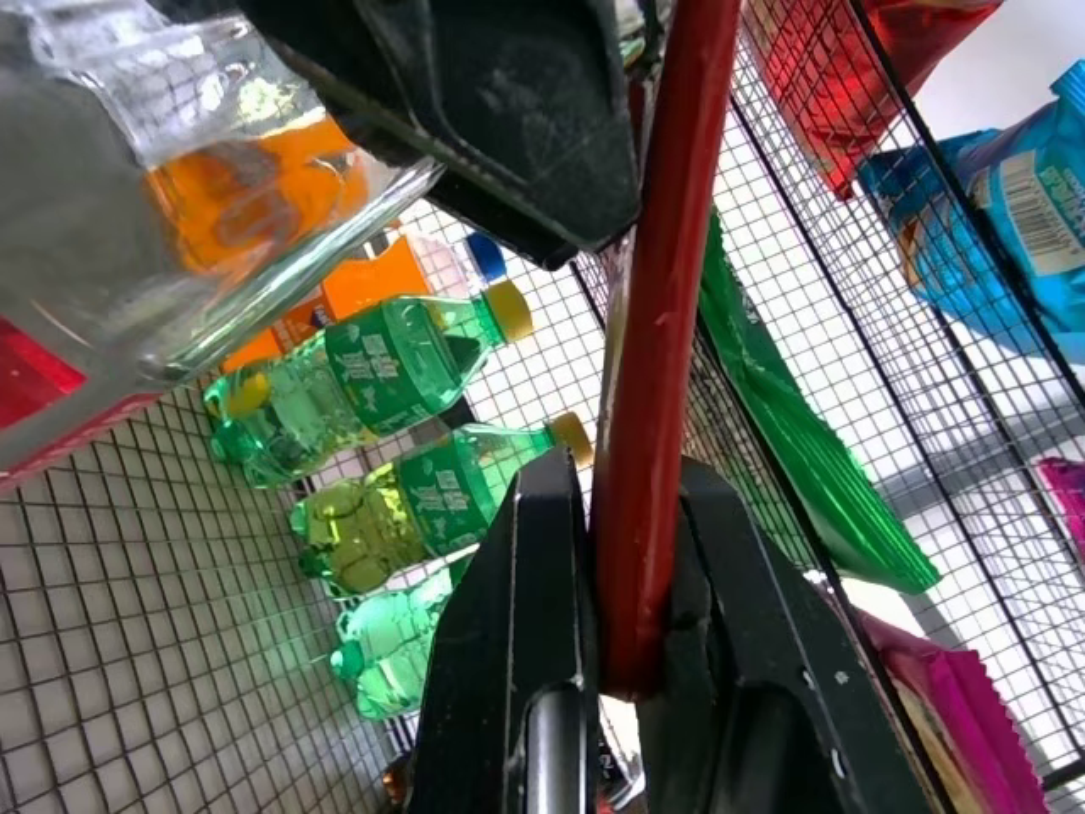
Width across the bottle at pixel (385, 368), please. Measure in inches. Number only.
2.2

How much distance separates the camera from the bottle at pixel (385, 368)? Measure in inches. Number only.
11.9

